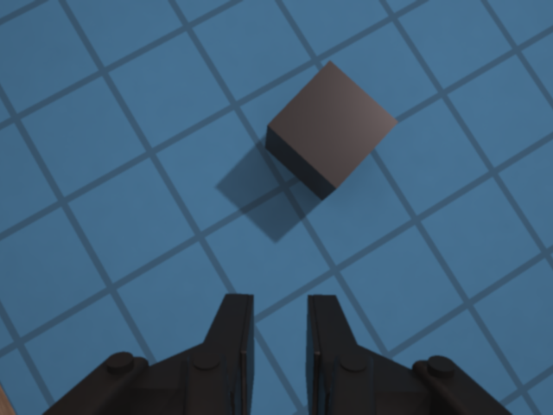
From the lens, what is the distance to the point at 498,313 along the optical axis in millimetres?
233

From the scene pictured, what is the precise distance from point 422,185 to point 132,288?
0.513 ft

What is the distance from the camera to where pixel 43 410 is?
21.6 cm

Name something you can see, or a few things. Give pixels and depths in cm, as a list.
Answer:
- block (327,130): 19.7 cm

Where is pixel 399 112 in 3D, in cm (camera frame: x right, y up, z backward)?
(6.6, 5.0, -24.2)

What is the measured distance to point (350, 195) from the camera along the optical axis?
23.6 cm

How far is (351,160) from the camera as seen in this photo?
196 millimetres

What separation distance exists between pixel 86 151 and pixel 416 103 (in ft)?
0.569

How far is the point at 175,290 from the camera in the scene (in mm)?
226

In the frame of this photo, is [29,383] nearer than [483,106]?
Yes

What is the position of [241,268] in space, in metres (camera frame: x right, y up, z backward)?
(-0.018, -0.031, -0.228)

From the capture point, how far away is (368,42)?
0.807 ft

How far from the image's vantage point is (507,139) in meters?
0.244

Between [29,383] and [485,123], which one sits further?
[485,123]

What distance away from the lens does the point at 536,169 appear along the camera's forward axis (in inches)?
9.55

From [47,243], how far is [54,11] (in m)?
0.121

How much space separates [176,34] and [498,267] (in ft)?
0.681
